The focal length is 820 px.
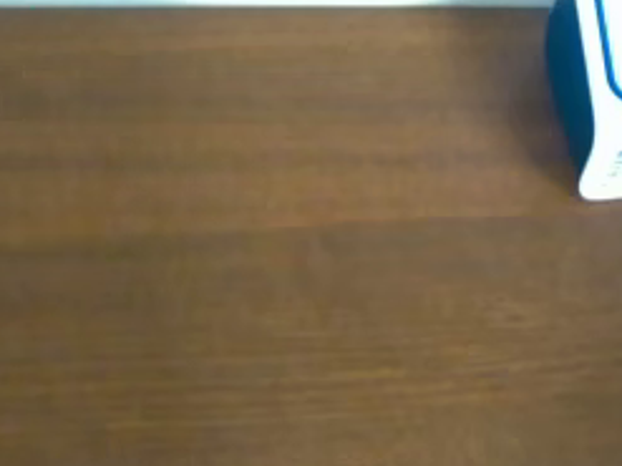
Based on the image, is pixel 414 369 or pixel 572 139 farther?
pixel 572 139

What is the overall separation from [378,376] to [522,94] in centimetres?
20.4

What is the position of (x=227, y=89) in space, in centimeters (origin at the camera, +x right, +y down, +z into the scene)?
(-4.6, -8.3, 49.3)

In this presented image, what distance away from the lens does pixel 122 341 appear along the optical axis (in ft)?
1.39

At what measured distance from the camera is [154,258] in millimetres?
444

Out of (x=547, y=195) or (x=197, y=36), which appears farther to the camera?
(x=197, y=36)

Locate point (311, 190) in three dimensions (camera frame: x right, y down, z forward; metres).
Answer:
(0.002, -0.024, 0.465)

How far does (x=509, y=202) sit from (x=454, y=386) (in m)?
0.12

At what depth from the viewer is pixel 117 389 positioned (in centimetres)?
41.2

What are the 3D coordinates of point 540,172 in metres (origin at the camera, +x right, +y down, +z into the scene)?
(0.137, -0.036, 0.474)

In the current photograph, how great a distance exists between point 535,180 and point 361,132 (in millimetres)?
106

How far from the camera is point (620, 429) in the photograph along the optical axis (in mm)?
405

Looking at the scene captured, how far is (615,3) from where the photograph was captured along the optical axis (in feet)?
1.41

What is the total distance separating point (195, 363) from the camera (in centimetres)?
41.8

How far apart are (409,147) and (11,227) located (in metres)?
0.22

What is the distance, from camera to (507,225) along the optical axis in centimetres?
45.8

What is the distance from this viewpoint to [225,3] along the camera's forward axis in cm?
52.2

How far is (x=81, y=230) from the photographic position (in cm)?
45.0

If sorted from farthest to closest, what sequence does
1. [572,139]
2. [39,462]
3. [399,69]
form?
[399,69]
[572,139]
[39,462]

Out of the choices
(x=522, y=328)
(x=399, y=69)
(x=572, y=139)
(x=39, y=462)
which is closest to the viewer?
(x=39, y=462)

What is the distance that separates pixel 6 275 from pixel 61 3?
17.7cm

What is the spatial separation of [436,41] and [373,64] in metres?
0.04

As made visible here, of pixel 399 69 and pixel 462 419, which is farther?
pixel 399 69
